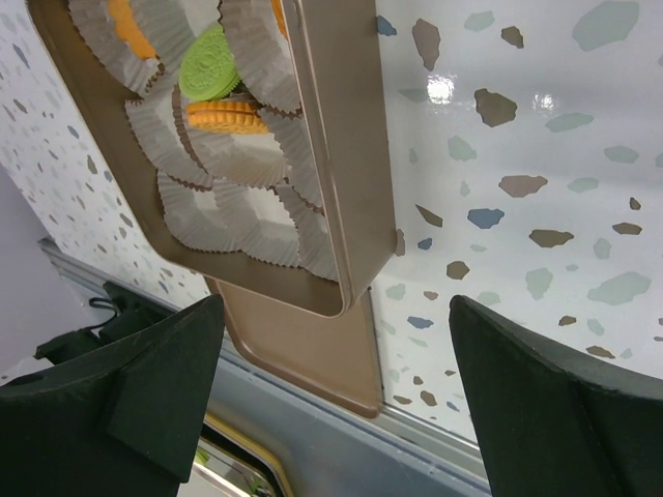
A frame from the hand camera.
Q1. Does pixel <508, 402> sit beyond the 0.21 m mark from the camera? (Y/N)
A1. N

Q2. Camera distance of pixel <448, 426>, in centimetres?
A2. 35 cm

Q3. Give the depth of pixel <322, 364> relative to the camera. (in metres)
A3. 0.40 m

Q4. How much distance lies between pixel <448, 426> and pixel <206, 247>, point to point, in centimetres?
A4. 25 cm

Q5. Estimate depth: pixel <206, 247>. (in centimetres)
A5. 32 cm

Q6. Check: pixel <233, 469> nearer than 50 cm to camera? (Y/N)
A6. N

